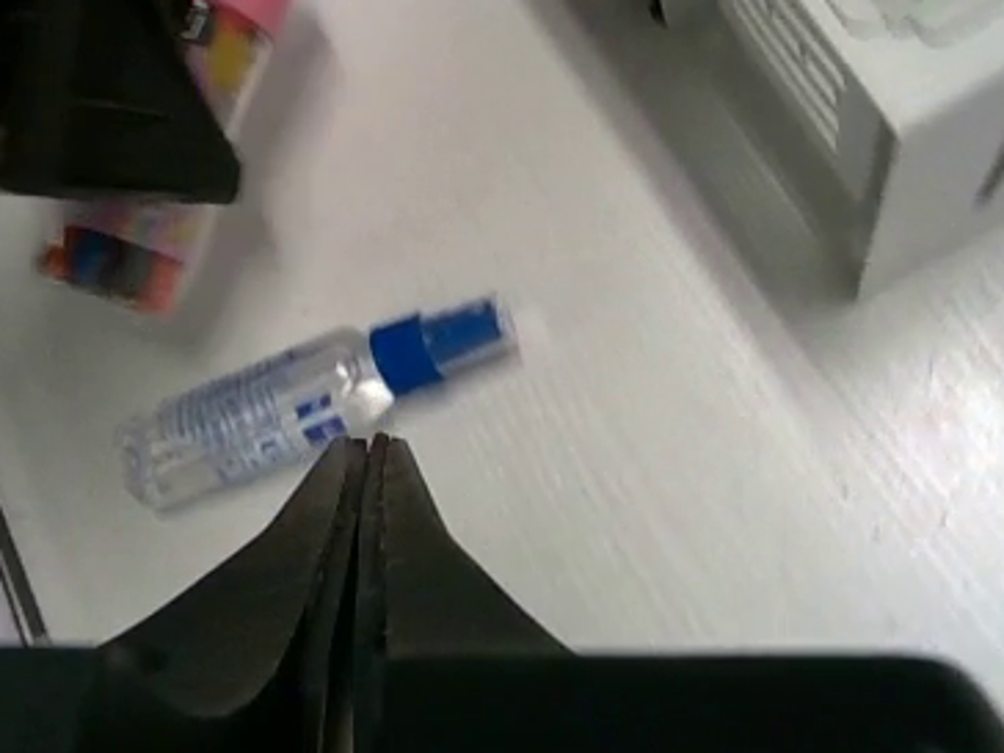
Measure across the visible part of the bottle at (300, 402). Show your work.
Actual size ≈ 12.9 cm
Endpoints: (125, 473), (507, 320)
Size in pixels = √((507 - 125)² + (473 - 320)²) = 412 px
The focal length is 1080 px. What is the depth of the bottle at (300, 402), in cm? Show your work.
Depth = focal length · actual size / size in pixels = 1080 · 12.9 / 412 = 33.8 cm
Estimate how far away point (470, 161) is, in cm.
35.5
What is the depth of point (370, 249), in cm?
36.0
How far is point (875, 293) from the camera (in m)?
0.303
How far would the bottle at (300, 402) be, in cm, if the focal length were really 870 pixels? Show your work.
Depth = focal length · actual size / size in pixels = 870 · 12.9 / 412 = 27.2 cm
